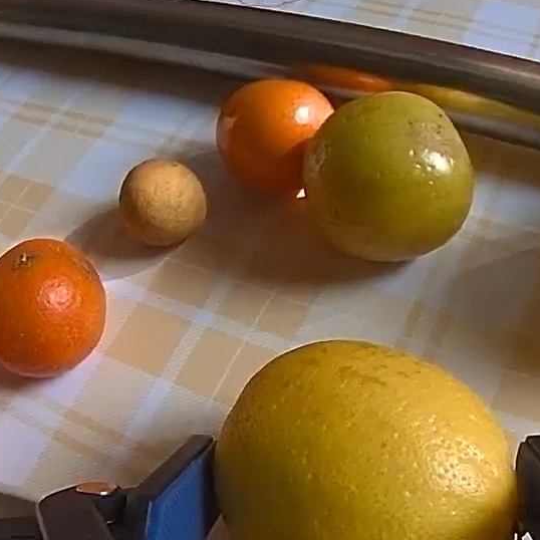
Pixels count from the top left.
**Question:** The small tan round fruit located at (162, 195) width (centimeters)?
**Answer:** around 2.5 centimeters

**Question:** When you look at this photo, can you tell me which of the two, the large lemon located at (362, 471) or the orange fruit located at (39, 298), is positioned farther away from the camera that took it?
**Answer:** the orange fruit

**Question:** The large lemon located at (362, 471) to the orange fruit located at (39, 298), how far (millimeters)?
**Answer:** around 112 millimeters

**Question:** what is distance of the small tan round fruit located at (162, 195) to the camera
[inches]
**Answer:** around 8.3 inches

